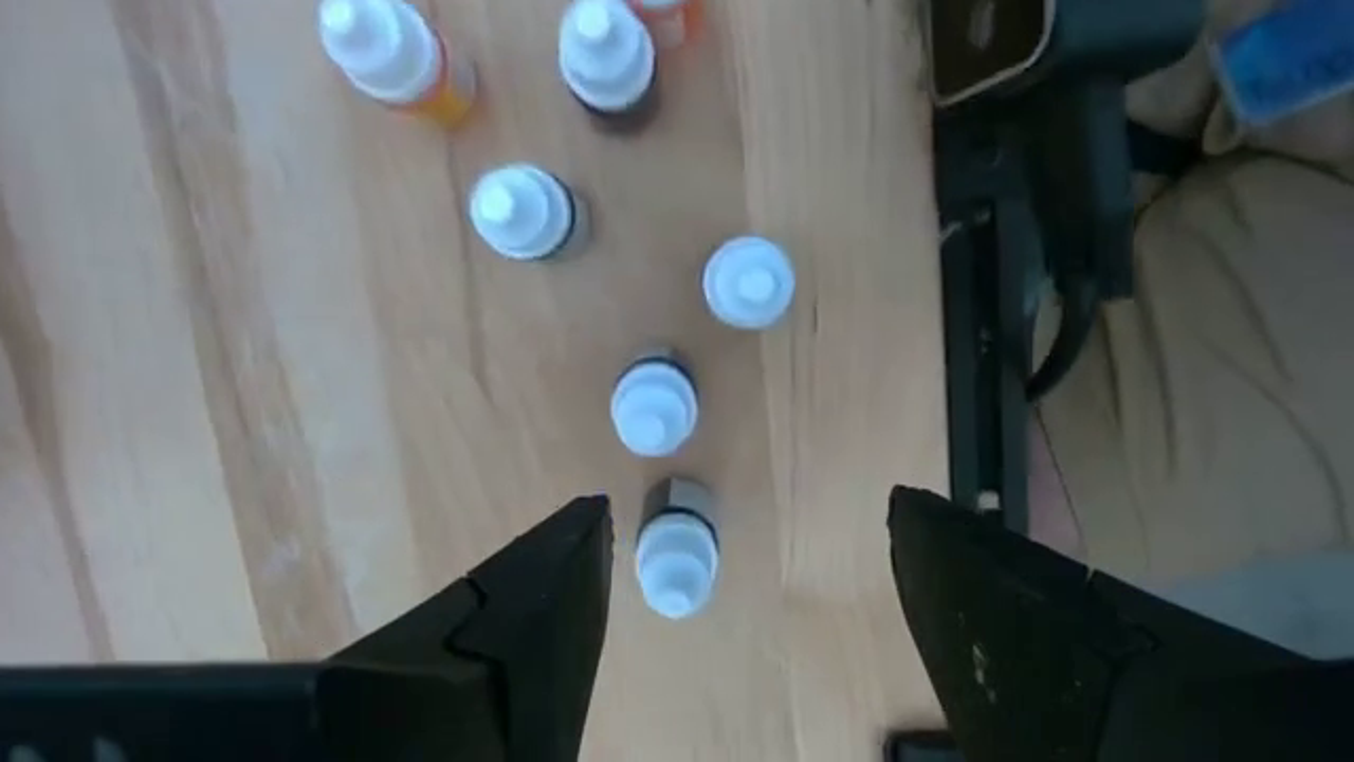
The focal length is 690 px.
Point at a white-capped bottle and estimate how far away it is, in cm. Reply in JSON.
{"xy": [608, 56], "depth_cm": 11.7}
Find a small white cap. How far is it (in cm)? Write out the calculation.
Pixel: (749, 271)
Edges: (748, 238), (748, 329)
Apparent size = 329 - 238 = 91 px
Physical size: about 1.7 cm
Distance from the camera = focal length * physical size / apparent size = 690 * 1.7 / 91 = 12.9 cm
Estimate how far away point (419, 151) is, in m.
0.160
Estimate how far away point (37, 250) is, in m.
0.164
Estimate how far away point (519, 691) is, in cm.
6.5
